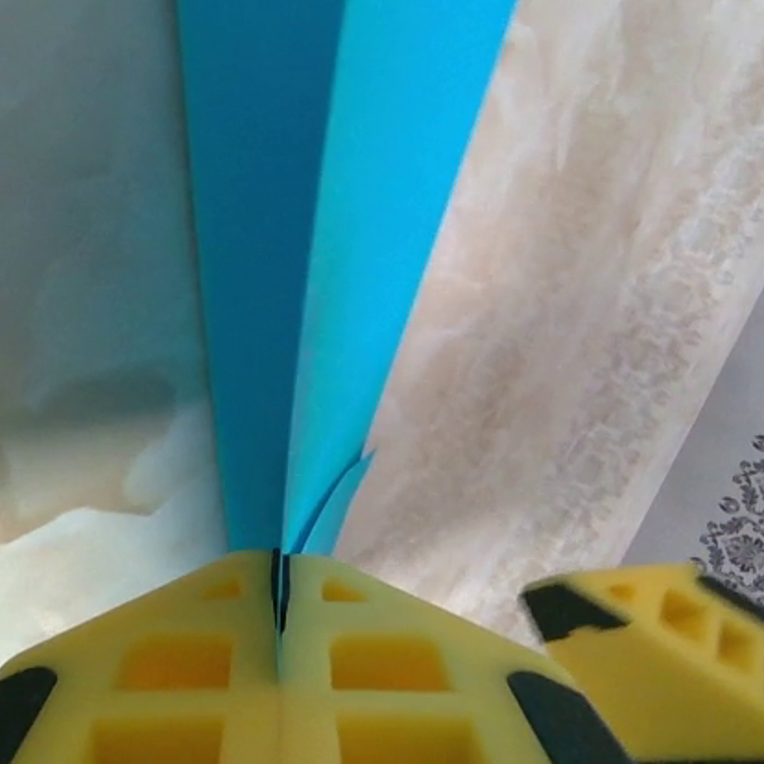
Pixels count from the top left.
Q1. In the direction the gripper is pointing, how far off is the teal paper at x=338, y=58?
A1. 3.4 cm

